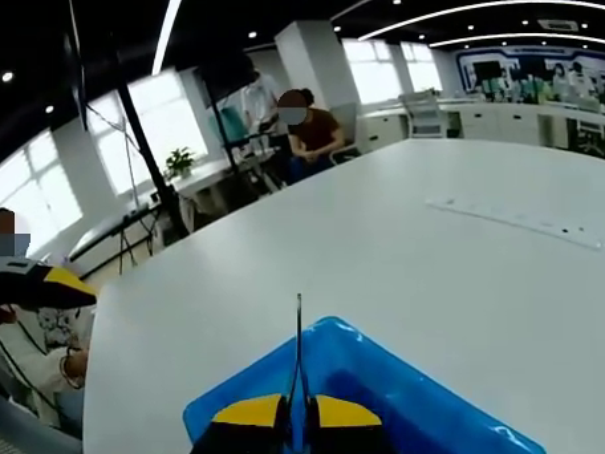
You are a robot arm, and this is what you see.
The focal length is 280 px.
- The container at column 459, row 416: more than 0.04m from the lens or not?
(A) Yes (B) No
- (A)
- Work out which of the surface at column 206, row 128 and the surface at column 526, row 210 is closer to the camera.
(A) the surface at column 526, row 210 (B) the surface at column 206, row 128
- (A)
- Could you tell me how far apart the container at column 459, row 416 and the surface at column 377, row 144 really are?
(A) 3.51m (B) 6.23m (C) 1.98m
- (A)
